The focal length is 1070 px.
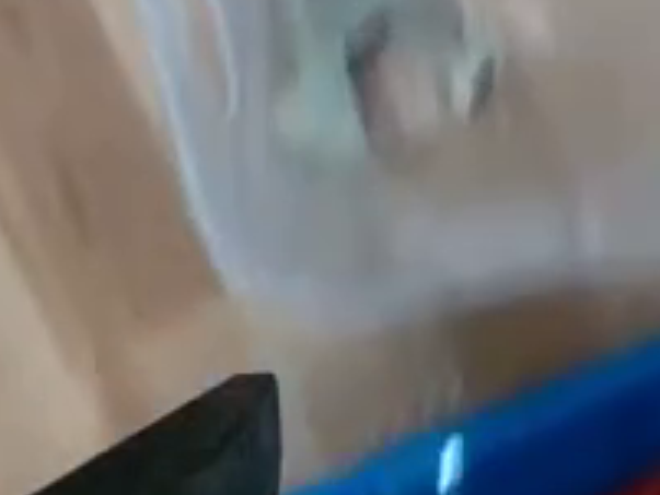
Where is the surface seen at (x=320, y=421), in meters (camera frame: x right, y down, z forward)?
(-0.001, 0.044, 0.272)

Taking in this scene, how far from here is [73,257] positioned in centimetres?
27.6

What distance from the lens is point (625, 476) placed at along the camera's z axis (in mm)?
223

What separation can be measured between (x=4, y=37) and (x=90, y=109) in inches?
1.05

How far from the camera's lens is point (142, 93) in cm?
27.0

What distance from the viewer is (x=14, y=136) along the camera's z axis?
0.274m

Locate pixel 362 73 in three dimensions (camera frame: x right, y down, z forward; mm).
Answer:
(9, -43, 263)

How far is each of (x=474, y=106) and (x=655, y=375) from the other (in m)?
0.085

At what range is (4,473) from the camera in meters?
0.283

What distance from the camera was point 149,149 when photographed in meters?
0.271

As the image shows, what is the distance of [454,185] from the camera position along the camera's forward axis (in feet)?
0.863

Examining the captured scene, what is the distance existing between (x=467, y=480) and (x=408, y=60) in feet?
0.335

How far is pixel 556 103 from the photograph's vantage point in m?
0.258

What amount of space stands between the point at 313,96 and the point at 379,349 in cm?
6.5

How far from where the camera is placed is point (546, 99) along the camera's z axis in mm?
258

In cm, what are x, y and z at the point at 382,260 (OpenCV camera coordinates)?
(1.4, 0.3, 26.7)
